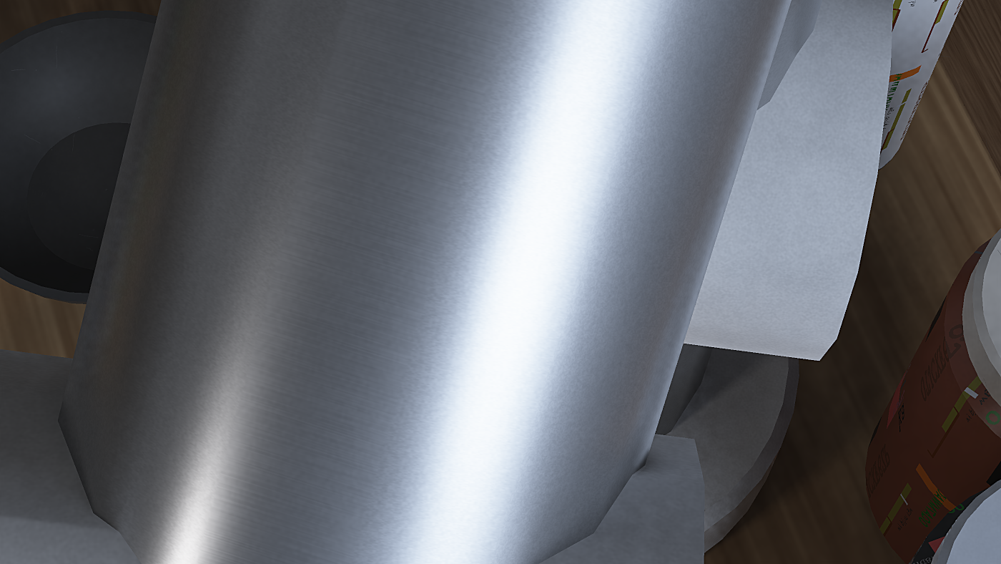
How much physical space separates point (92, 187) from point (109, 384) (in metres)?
0.428

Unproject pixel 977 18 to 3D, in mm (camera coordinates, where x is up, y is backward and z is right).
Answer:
(205, -1654, 371)

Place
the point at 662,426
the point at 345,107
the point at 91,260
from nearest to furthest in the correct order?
1. the point at 345,107
2. the point at 662,426
3. the point at 91,260

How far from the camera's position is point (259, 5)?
0.861ft

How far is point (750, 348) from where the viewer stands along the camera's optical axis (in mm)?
524

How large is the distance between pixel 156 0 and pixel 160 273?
1.578 feet

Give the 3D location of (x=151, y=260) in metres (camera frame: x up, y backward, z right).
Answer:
(0.003, -0.275, -0.045)

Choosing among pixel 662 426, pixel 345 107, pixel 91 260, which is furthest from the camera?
pixel 91 260

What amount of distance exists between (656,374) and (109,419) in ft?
0.241

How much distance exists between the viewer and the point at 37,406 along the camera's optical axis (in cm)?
29.7

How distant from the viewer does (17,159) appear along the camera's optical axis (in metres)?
0.698

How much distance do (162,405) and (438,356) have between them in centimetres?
3.8

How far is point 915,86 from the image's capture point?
0.671 metres

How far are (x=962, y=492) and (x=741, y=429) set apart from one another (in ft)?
0.240

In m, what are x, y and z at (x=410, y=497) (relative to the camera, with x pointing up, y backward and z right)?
(-0.027, -0.269, -0.011)

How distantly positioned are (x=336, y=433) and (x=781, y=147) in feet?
0.761

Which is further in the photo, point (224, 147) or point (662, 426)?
point (662, 426)

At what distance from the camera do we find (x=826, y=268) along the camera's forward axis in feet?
1.594

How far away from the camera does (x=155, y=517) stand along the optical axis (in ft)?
0.903

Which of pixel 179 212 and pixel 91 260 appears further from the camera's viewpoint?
pixel 91 260

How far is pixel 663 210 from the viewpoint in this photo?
0.273m

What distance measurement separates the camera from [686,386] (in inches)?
23.99

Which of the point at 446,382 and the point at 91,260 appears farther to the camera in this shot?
the point at 91,260
